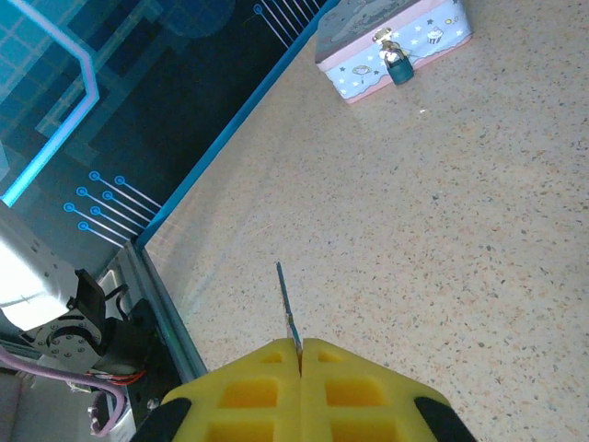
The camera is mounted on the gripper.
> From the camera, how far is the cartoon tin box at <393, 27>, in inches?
About 15.9 inches
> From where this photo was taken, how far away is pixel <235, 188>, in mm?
About 572 millimetres
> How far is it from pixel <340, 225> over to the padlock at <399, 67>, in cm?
About 21.0 centimetres
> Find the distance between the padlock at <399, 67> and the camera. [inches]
About 17.0 inches
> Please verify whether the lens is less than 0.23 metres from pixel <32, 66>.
No
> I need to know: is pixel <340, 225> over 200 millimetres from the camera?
Yes
